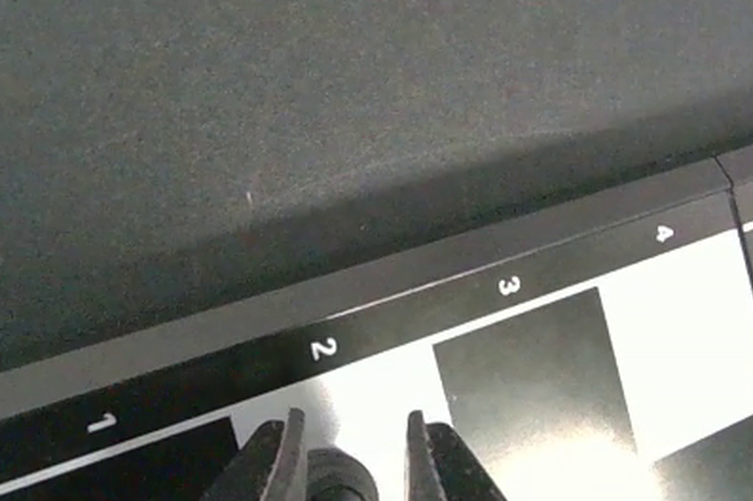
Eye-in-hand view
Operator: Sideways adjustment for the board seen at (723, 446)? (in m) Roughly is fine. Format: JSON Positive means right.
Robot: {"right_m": 0.06}
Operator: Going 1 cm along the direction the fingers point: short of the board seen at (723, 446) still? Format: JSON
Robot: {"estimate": true}
